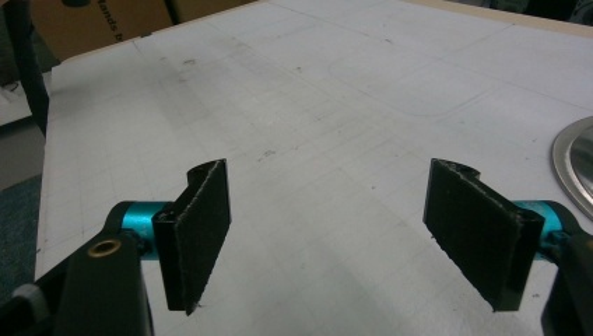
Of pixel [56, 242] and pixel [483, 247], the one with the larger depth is pixel [56, 242].
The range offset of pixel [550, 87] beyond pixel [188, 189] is 6.6 inches.
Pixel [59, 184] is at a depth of 9.5 inches.
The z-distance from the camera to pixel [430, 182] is 4.2 inches.
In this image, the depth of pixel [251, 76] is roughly 13.4 inches.
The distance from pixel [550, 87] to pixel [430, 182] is 9.0 inches.
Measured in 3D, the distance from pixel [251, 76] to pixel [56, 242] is 9.2 inches.
